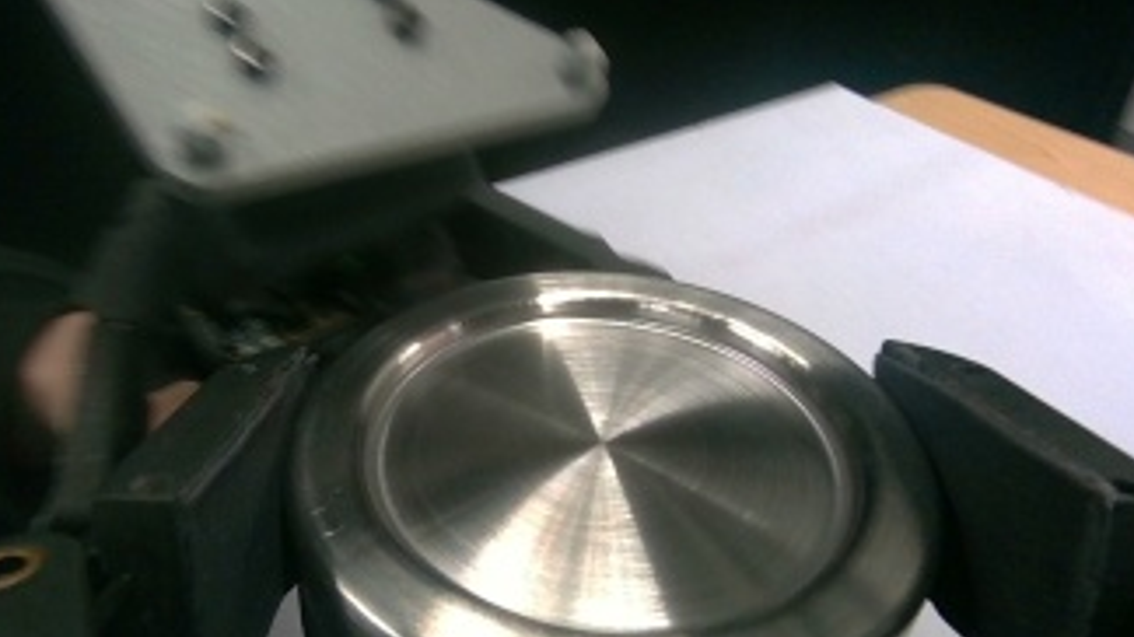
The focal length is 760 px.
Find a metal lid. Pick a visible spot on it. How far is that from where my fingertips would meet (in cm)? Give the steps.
Where the fingertips would meet: at (584, 390), depth ≈ 11.2 cm
Metal lid: at (614, 530), depth ≈ 7.6 cm
Forward = object depth − fingertip depth = 7.6 − 11.2 = -3.6 cm
Right of the fingertips ≈ 0.0 cm
Down from the fingertips ≈ 1.2 cm
Distance = √(forward² + right² + down²) = √((-3.6)² + 0.0² + 1.2²) = 3.8 cm
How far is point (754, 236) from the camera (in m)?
0.441
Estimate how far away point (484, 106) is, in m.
0.097
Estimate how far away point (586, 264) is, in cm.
15.4
